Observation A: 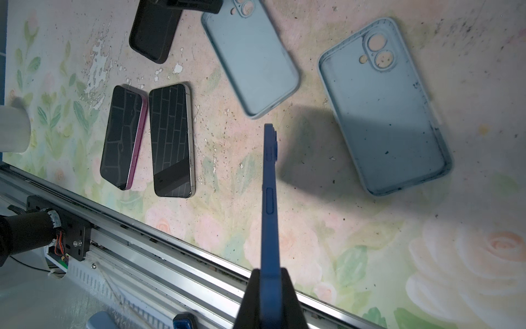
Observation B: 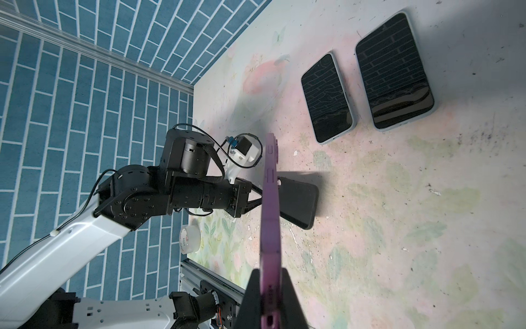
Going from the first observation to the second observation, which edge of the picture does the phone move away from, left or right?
left

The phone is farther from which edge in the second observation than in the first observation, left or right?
left

